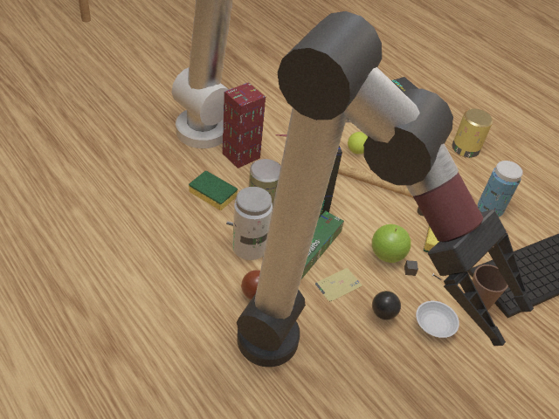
The ball seen at (356, 142) or the card seen at (338, 285): which one is nearer the camera? -> card
Depth of the sponge seen at (213, 189) from the viewer (feet)? A rough figure will do. -> 5
Compared with point (386, 25), is the box seen at (243, 124) closer to the camera? -> yes
What is the Euclidean distance between point (253, 354) and the box seen at (243, 124) (feet)? A rough figure will do. -> 2
What's the depth of point (104, 309) in this frame (feet)? A rough figure will do. -> 4
Quick sanity check: point (349, 138) more than 3.1 ft out from the camera? -> yes
I'd like to know the distance between the ball seen at (356, 142) and point (333, 171). In feet, please. A rough figure will do. -> 1
